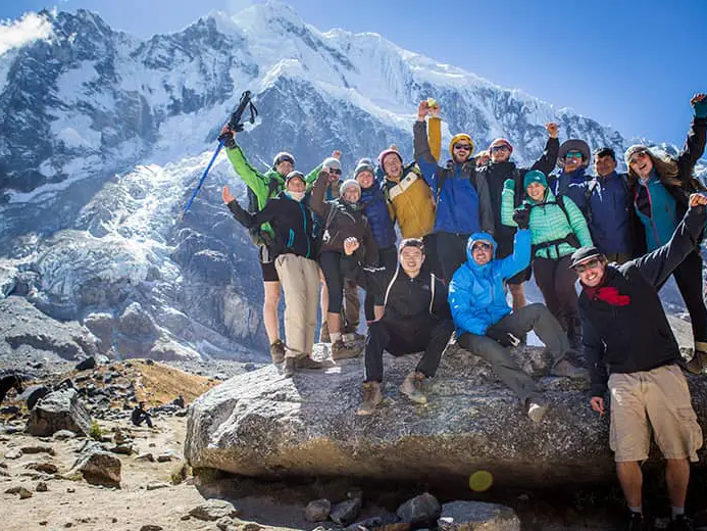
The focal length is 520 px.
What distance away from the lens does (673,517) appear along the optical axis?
4.99 metres

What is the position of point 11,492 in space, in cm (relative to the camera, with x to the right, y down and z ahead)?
(-467, 311, 725)

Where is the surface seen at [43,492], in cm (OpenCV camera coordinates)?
(-431, 316, 735)

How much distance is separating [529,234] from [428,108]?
327 centimetres

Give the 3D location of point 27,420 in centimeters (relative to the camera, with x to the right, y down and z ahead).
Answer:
(-881, 417, 1428)

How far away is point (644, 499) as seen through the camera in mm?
5801

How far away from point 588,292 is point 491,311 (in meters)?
1.44

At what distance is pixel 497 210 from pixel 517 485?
4002 mm

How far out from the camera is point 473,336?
645cm

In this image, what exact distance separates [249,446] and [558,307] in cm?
474

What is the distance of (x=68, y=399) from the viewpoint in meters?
13.5

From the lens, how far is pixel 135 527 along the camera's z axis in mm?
5894

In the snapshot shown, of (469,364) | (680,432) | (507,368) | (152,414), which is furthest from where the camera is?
(152,414)

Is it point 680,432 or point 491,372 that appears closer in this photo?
point 680,432

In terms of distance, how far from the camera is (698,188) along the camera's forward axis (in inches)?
271

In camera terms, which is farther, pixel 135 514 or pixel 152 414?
pixel 152 414

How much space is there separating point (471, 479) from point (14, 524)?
17.9ft

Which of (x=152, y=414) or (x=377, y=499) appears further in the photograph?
(x=152, y=414)

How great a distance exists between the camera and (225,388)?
867 cm

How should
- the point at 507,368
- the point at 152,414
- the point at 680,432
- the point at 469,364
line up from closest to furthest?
the point at 680,432 → the point at 507,368 → the point at 469,364 → the point at 152,414

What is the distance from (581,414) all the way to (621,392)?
1069 millimetres

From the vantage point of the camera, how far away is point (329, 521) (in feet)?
20.4

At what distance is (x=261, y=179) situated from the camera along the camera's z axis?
9.31 metres
